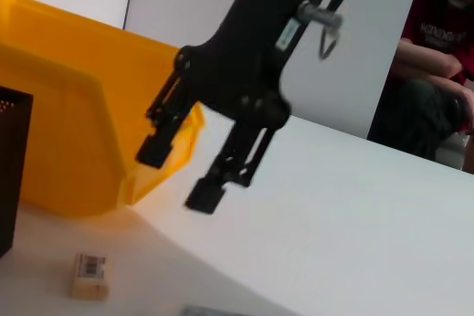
Tell me how far it is between the eraser at (91, 277) and the seated person at (452, 54). Roughly is fine.
Answer: 160 cm.
How long is the eraser at (91, 277) at its longest point? Roughly is fine.
Answer: 3 cm.
Let's figure out how wide the eraser at (91, 277) is. Roughly is fine.
Answer: 2 cm.
